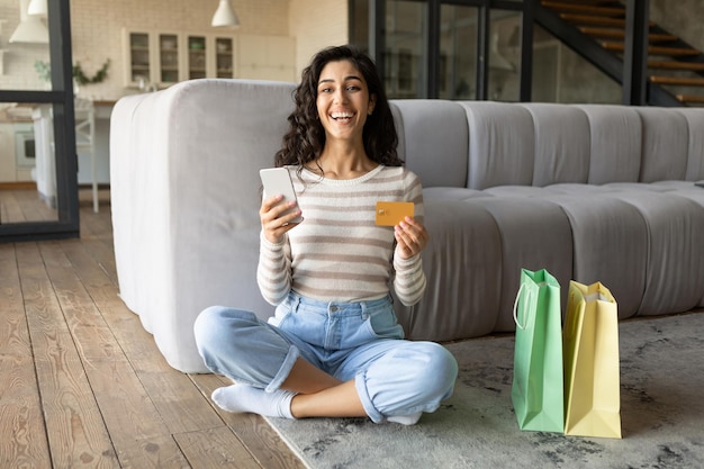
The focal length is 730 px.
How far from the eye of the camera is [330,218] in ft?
5.08

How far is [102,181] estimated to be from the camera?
25.7ft

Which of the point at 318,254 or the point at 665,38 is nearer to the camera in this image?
the point at 318,254

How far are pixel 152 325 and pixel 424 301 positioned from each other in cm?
78

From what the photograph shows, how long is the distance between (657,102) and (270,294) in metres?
5.35

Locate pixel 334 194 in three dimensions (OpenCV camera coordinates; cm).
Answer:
(-4, -9, 156)

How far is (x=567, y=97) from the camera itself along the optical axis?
810 cm

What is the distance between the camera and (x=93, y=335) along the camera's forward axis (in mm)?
2225

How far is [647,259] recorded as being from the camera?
7.78ft

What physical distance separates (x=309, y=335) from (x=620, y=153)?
199 centimetres

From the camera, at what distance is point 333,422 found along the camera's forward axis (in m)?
1.52

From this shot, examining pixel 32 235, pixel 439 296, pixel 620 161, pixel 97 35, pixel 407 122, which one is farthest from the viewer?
pixel 97 35

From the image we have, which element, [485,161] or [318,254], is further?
[485,161]

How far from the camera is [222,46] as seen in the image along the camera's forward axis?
9.21 meters

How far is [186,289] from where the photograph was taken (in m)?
1.82

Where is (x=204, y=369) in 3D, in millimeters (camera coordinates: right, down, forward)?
(-378, 345, 1866)

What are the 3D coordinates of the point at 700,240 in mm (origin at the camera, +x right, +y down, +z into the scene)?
(1168, 19, 2451)

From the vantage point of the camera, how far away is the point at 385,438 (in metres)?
1.45

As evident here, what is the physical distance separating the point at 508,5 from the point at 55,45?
142 inches

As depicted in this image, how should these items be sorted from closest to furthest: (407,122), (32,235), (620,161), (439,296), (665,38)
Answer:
(439,296)
(407,122)
(620,161)
(32,235)
(665,38)

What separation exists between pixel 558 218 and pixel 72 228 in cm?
306

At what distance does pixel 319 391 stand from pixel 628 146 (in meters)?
2.09

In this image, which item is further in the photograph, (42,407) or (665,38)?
(665,38)
